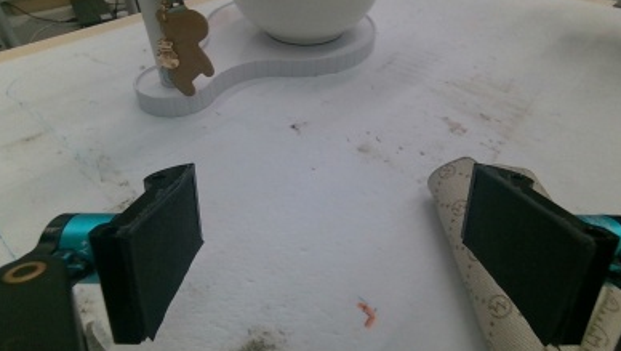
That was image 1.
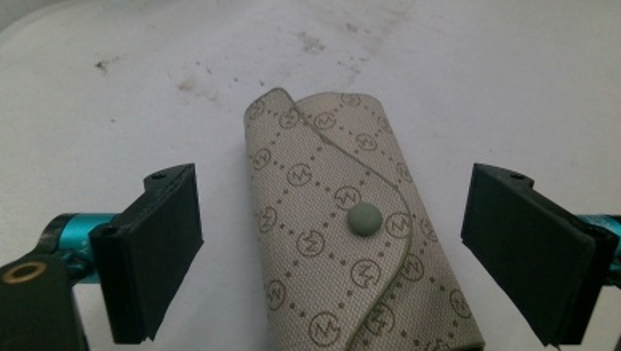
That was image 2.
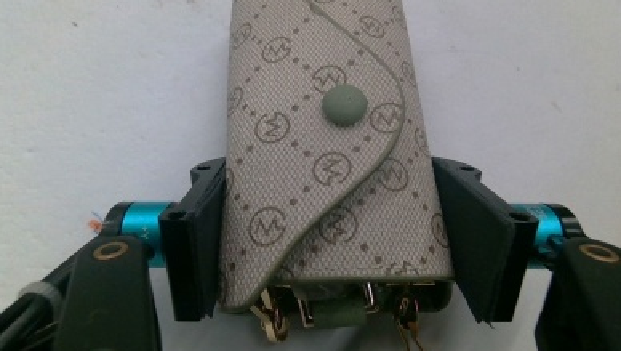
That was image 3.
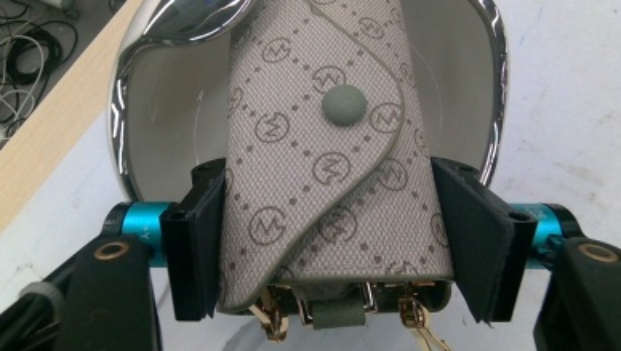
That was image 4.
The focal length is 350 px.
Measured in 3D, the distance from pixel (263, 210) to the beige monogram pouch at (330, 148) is 0.021 m.
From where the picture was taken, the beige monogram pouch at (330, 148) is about 0.081 m away.
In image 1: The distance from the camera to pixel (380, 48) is 0.349 m.
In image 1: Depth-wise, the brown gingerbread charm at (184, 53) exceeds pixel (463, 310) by 0.068 m.
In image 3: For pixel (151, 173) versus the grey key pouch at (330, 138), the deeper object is pixel (151, 173).
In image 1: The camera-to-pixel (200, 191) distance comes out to 0.199 m.
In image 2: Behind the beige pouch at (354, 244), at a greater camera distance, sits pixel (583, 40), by 0.122 m.
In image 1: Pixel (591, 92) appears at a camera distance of 0.308 m.
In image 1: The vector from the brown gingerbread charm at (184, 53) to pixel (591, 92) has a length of 0.338 m.
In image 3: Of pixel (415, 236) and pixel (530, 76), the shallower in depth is pixel (415, 236).
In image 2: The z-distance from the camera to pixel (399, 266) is 0.099 m.
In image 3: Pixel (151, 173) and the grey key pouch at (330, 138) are 0.069 m apart.
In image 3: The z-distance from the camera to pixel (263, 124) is 0.082 m.
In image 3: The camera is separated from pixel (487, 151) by 0.125 m.
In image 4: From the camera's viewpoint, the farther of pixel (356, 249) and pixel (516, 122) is pixel (516, 122).
